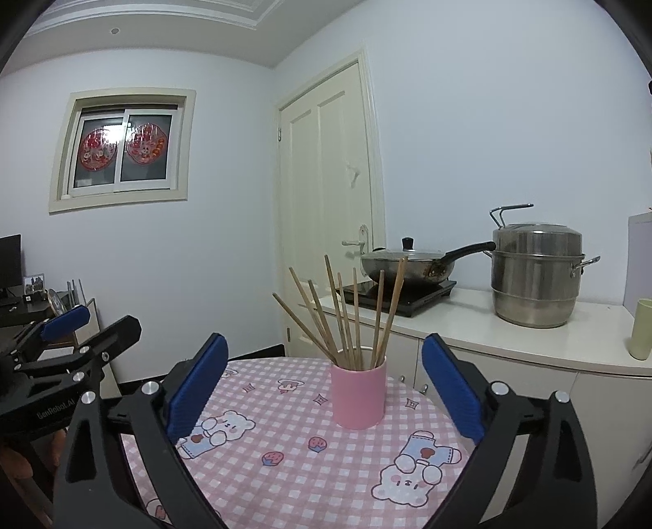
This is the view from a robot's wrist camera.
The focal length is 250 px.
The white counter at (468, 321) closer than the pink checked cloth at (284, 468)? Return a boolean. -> false
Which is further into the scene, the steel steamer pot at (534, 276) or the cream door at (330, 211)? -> cream door
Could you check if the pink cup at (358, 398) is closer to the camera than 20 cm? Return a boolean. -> false
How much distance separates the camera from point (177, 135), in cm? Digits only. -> 140.4
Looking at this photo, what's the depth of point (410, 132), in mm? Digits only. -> 978
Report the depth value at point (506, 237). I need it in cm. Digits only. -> 49.9
